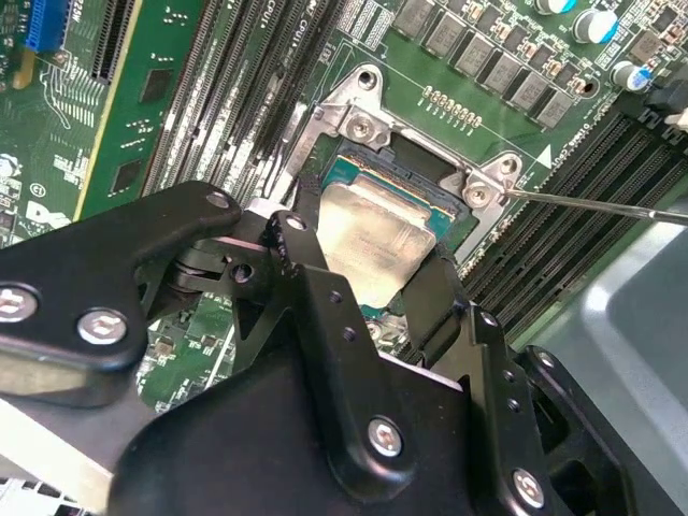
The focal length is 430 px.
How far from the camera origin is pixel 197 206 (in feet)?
0.32

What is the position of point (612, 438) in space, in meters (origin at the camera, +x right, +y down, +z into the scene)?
(0.060, 0.041, 0.094)

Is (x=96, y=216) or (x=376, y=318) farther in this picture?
(x=376, y=318)

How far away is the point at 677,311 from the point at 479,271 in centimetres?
6.5

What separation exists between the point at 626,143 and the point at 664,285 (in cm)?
5.3

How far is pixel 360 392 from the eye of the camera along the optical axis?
67 millimetres

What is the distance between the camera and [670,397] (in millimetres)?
131

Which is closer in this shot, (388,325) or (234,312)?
(234,312)

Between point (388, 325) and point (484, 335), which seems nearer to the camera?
point (484, 335)

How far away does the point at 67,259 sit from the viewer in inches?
2.65

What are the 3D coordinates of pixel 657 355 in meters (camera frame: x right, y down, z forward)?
(0.105, 0.033, 0.140)

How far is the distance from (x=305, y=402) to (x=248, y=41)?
103 millimetres

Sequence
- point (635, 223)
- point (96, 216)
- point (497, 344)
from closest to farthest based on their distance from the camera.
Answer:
point (96, 216) → point (497, 344) → point (635, 223)

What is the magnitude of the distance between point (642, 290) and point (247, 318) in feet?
0.47

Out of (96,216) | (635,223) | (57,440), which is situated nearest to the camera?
(57,440)

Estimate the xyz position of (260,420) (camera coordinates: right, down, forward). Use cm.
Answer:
(-1.2, 2.4, 6.2)

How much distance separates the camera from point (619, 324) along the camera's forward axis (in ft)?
0.51

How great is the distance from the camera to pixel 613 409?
144 millimetres

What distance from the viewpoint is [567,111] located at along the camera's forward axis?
0.13m

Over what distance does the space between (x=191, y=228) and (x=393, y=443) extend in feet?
0.20

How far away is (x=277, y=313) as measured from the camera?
9.3cm

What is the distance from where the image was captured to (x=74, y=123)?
136mm

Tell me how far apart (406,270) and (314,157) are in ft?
0.16
